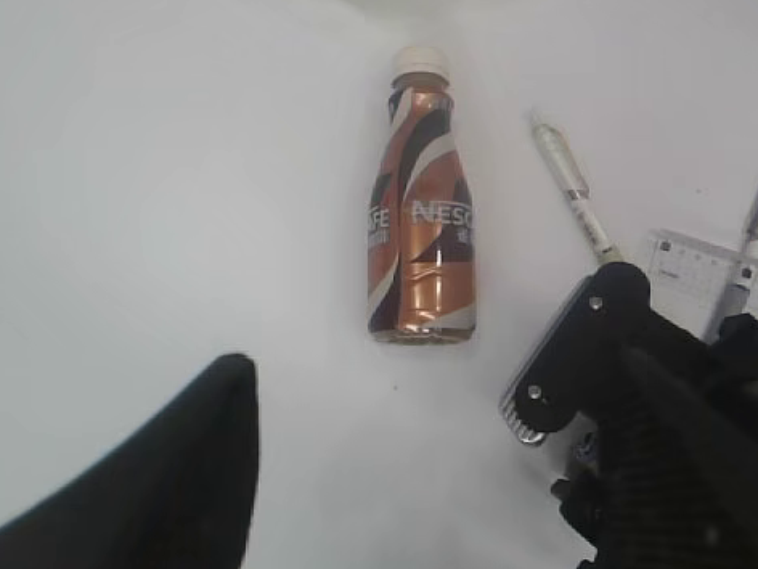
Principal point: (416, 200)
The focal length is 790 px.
### State the position of the bottle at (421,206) relative to the fingertips of the gripper as x, y, z values in cm, with the camera axes being x right, y down, z forward.
(0.0, -2.9, 28.6)

